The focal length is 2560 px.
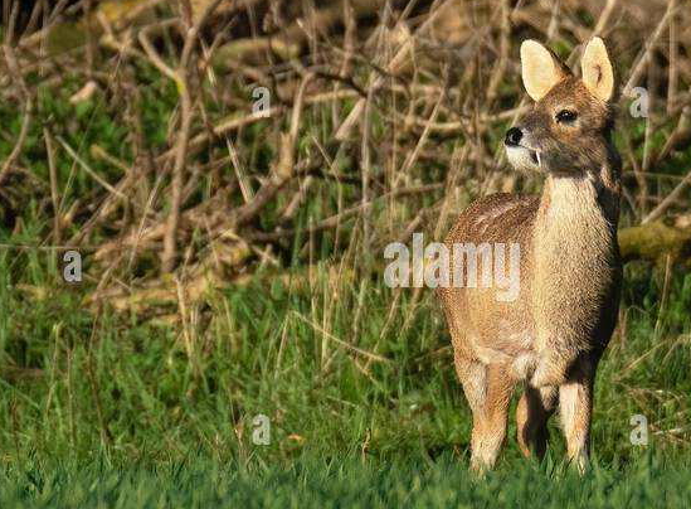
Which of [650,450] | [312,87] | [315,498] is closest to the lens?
[315,498]

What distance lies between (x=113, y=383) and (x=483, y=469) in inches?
102

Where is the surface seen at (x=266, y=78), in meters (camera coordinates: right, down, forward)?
(-0.39, -0.86, 12.55)

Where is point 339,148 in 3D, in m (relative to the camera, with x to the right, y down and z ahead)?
(-0.03, -0.51, 12.23)

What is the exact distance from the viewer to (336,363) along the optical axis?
10.9 m

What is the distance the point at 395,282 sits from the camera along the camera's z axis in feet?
36.2

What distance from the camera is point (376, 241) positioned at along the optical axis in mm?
11628

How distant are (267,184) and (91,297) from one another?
0.98 m

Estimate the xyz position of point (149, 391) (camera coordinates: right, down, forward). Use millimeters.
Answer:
(-849, 591, 11103)

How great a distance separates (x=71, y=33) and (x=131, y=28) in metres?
1.23

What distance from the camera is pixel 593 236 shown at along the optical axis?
8938mm

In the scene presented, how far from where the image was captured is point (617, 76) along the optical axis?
1288 cm

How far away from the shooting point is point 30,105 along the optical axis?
41.4ft

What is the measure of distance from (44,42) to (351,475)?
17.5ft

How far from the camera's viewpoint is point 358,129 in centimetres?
1254

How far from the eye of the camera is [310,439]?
1040 cm

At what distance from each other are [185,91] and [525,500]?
400 centimetres

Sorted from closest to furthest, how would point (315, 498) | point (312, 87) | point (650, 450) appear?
point (315, 498), point (650, 450), point (312, 87)

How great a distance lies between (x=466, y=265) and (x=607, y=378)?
152 centimetres

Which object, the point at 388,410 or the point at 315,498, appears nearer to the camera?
the point at 315,498

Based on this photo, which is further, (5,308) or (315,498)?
(5,308)

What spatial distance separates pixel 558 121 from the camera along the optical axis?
884cm
